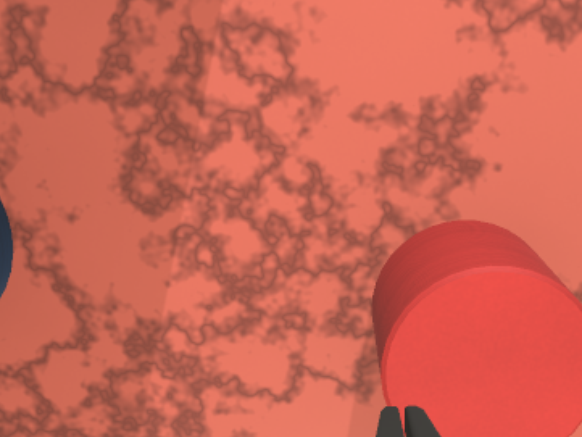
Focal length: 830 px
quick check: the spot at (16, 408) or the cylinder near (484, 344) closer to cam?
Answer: Weighing the spot at (16, 408) against the cylinder near (484, 344) for camera distance, the nearer is the cylinder near (484, 344).
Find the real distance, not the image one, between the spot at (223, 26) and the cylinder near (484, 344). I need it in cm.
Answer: The distance from the spot at (223, 26) to the cylinder near (484, 344) is 7.8 cm.
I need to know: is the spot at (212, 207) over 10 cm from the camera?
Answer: Yes.
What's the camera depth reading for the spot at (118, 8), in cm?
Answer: The camera is separated from the spot at (118, 8) by 16.4 cm.
